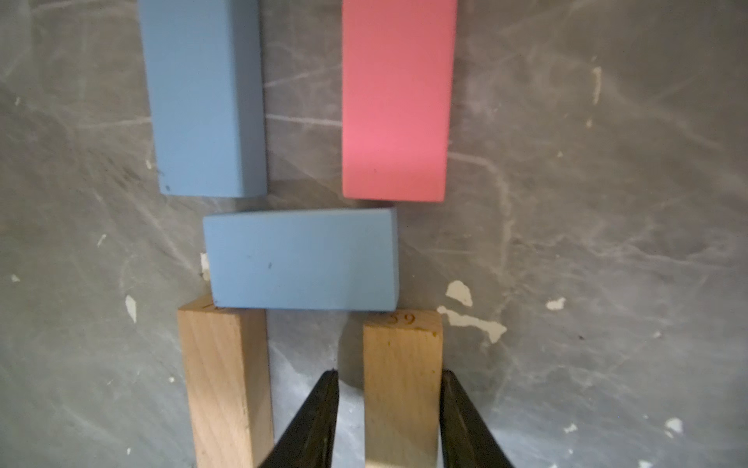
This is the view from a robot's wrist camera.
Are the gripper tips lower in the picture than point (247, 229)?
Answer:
yes
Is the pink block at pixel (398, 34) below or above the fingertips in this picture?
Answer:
above
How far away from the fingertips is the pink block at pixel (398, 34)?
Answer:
101 millimetres
